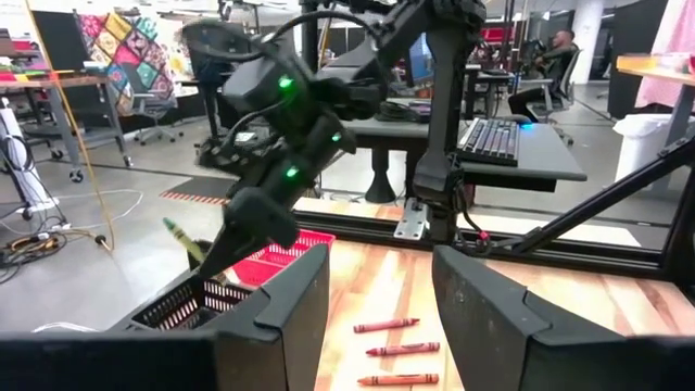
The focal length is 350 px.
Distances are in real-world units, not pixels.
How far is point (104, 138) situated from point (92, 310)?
3091 millimetres

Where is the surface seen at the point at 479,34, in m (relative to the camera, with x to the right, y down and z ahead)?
(0.183, -0.234, 0.497)

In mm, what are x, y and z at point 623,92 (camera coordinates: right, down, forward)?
(3407, -1319, 4334)

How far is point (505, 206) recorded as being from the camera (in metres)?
2.56

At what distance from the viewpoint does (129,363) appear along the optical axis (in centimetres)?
3.5

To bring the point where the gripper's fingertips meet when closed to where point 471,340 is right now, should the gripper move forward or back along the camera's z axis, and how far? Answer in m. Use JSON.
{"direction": "back", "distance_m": 0.030}

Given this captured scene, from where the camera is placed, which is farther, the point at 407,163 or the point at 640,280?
the point at 407,163

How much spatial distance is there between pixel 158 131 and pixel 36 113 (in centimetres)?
153.0

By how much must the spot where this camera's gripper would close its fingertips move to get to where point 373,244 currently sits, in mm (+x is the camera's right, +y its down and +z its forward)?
(33, 70, 570)

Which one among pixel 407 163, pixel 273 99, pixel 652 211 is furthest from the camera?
pixel 652 211

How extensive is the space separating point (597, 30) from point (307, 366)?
6300mm

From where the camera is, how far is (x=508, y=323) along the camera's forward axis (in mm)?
64

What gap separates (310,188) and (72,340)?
13.38 inches

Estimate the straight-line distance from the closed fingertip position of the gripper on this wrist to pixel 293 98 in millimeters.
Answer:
254

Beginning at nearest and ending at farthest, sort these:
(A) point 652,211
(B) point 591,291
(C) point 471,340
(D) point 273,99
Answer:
1. (C) point 471,340
2. (D) point 273,99
3. (B) point 591,291
4. (A) point 652,211

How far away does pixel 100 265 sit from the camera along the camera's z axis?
2181 millimetres

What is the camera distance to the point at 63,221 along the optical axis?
272.8 centimetres

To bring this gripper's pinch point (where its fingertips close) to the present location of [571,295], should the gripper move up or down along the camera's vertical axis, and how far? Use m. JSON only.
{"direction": "down", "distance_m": 0.128}

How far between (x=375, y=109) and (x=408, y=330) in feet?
0.96

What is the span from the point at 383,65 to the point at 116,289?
7.066ft

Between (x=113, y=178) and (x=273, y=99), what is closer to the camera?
(x=273, y=99)

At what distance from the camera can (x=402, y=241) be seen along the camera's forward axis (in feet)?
2.17

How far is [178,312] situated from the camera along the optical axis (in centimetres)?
48.6

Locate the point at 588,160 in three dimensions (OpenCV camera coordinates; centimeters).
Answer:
(236.2, -38.3, 346.8)

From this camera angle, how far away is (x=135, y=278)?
6.716ft

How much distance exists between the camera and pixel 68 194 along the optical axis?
3.25 meters

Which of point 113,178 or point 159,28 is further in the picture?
point 159,28
